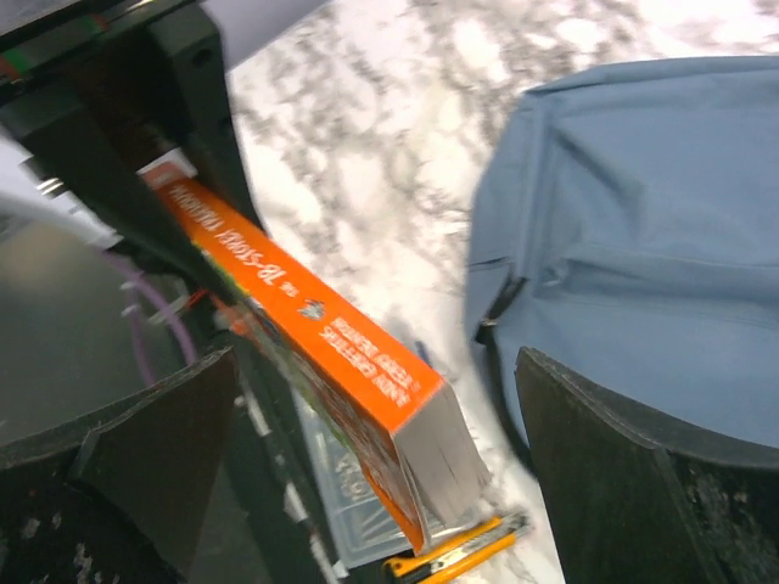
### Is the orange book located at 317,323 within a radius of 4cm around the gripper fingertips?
yes

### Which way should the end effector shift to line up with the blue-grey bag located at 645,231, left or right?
right

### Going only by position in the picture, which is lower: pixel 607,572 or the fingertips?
pixel 607,572

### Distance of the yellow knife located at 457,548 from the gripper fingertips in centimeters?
36.6

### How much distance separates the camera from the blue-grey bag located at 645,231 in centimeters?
38.1

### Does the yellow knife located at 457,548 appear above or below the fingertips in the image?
below

